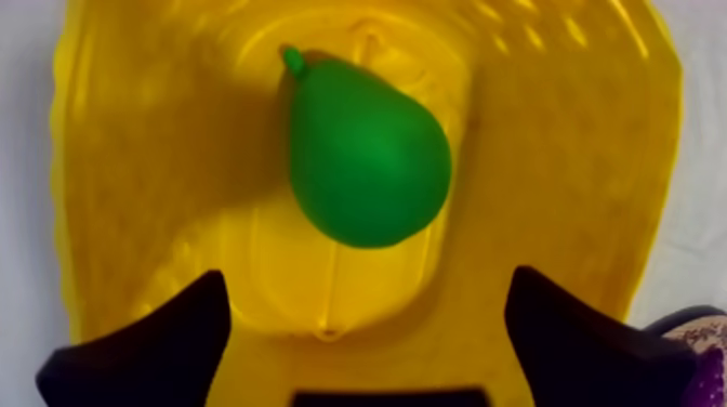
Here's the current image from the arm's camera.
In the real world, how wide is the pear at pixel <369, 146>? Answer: 5.9 centimeters
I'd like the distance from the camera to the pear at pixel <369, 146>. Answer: 13.8 centimeters
